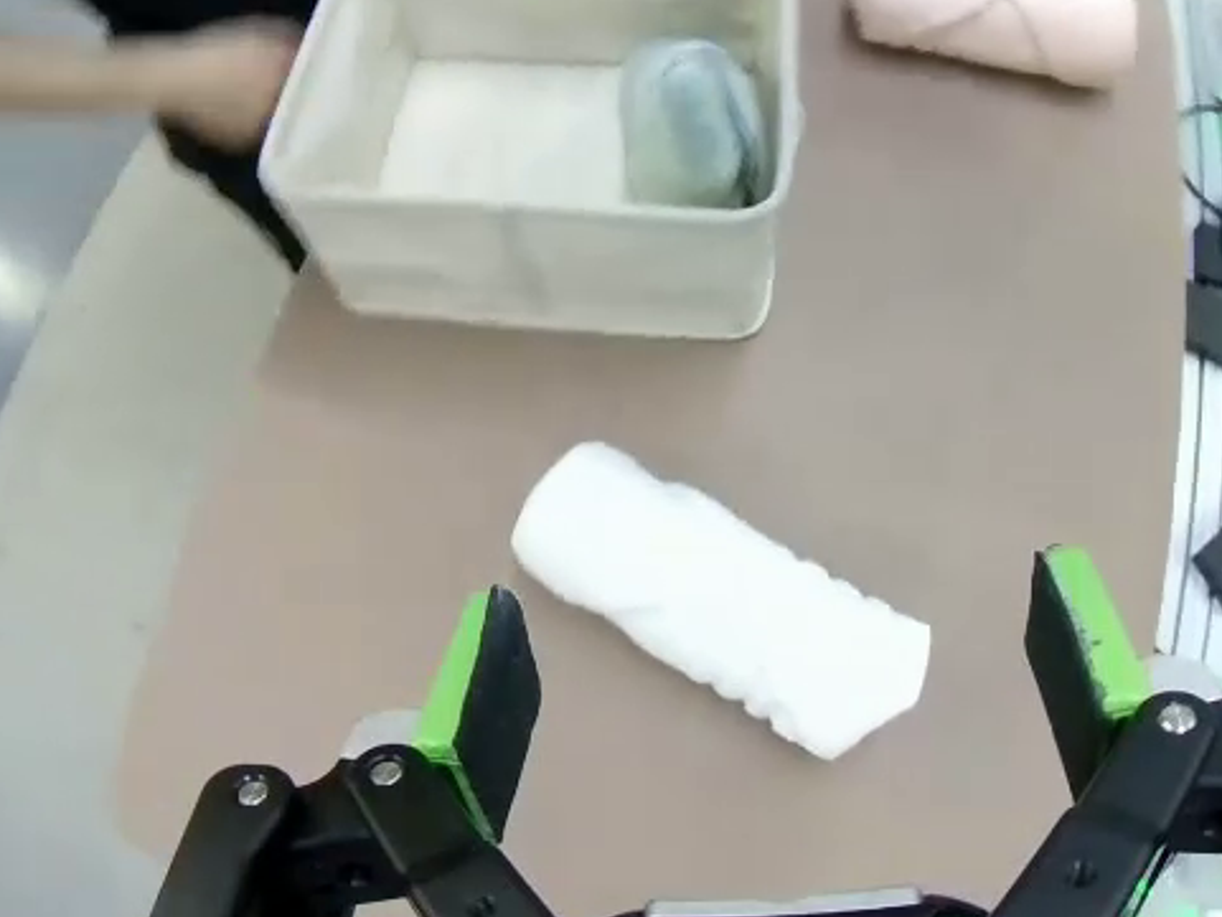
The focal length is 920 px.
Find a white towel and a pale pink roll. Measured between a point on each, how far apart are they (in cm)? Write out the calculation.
White towel: at (712, 598), depth ≈ 43.4 cm
Pale pink roll: at (936, 1), depth ≈ 61.2 cm
Difference in the image plane ≈ 40.1 cm
Depth difference = 61.2 - 43.4 = 17.8 cm
Straight-line distance = √(difference in the image plane² + depth difference²) = √(40.1² + 17.8²) = 43.9 cm
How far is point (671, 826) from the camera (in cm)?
45.3
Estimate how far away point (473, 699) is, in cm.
11.3
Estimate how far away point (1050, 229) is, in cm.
60.9
